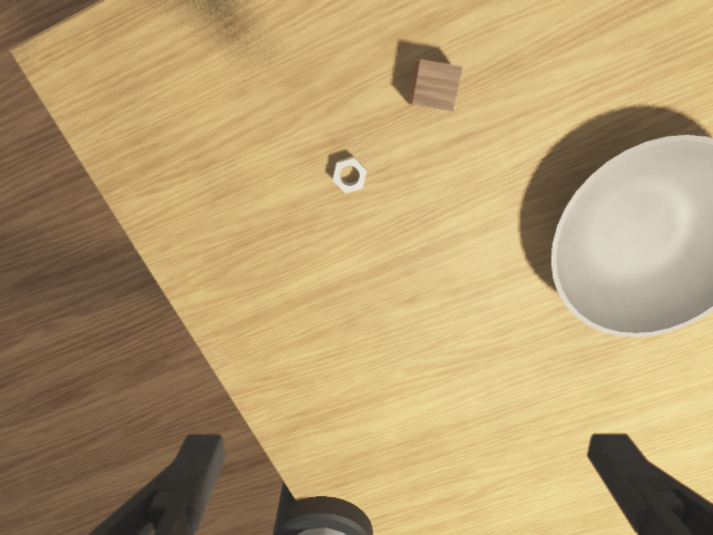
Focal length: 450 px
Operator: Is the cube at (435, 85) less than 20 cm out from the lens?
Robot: nope
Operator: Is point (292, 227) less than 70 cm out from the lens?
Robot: yep
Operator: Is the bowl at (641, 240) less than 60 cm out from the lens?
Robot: yep
